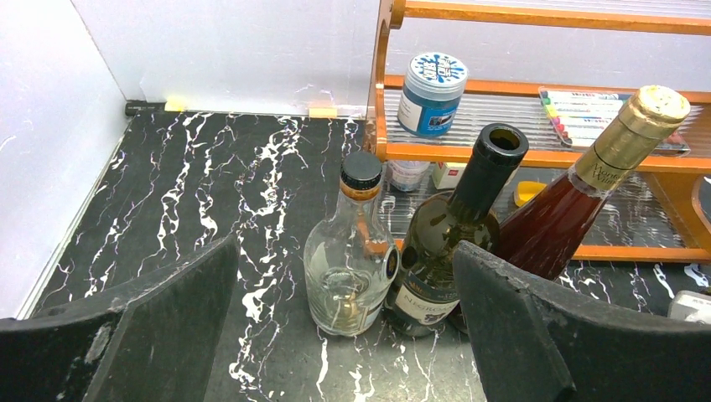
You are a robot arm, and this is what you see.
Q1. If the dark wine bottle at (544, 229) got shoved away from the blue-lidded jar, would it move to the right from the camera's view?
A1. yes

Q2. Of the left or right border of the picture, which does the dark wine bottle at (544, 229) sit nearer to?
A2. right

